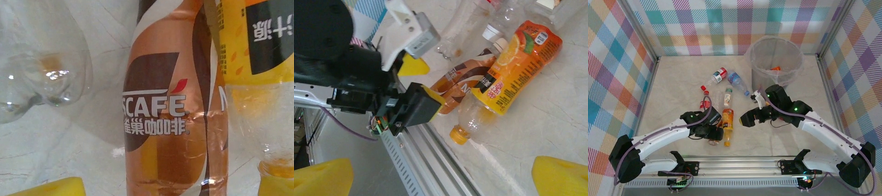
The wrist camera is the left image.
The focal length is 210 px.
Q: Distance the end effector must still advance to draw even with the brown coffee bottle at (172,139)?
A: Looking down the gripper's axis, the fingertips are behind the brown coffee bottle at (172,139) by 0.5 inches.
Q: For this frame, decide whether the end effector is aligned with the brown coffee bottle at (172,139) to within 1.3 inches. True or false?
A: true
